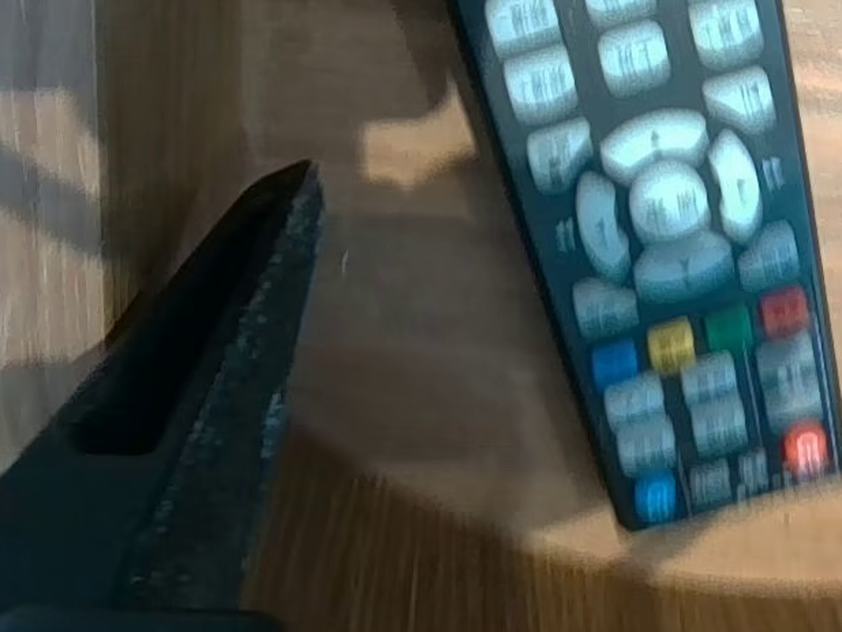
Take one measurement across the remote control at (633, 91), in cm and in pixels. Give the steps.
Actual size ≈ 5.0 cm
Opposite edges: (491, 131), (787, 49)
Apparent size = √((787 − 491)² + (131 − 49)²) = 307 px
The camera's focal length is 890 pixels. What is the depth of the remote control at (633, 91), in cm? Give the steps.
Depth = focal length × actual size ÷ apparent size = 890 × 5.0 ÷ 307 = 14.5 cm
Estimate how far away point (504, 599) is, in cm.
17.9
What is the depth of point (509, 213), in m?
0.166
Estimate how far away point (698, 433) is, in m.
0.168
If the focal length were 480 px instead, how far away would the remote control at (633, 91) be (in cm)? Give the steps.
Depth = focal length × actual size ÷ apparent size = 480 × 5.0 ÷ 307 = 7.8 cm
